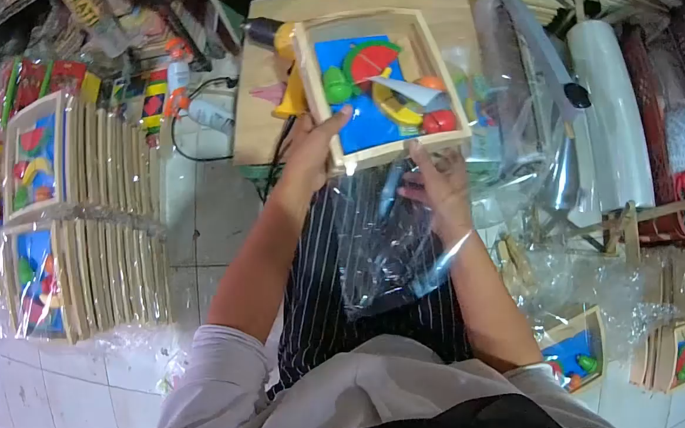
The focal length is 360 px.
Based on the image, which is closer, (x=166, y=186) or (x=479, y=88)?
(x=479, y=88)

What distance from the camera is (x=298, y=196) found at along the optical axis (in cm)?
43.5

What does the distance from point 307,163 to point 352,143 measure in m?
0.101

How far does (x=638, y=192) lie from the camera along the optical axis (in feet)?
1.937

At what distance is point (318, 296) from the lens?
0.525 meters

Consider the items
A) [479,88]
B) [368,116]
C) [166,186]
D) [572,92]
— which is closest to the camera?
[572,92]

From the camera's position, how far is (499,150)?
2.061ft

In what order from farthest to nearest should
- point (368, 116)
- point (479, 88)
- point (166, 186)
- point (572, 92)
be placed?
1. point (166, 186)
2. point (479, 88)
3. point (368, 116)
4. point (572, 92)

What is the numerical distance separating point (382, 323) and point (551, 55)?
0.501 meters

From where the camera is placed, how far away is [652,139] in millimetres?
690

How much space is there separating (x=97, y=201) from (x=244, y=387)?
1.912 ft

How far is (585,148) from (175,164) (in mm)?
1118

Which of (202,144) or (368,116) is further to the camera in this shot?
(202,144)

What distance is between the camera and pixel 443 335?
49.8 centimetres

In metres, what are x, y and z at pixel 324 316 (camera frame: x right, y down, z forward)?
(-0.027, 0.151, 0.520)

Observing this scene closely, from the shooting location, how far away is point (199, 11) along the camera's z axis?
3.149 feet

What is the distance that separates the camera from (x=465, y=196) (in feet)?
1.430

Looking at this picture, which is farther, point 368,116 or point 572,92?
point 368,116

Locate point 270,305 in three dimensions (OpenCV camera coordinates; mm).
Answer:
(-87, 110, 420)

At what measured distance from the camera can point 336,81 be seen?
488 millimetres

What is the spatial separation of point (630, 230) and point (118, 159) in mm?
1188

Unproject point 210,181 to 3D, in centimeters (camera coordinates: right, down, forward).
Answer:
(-38.6, -9.6, 100.7)

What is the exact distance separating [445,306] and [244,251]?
0.986 feet
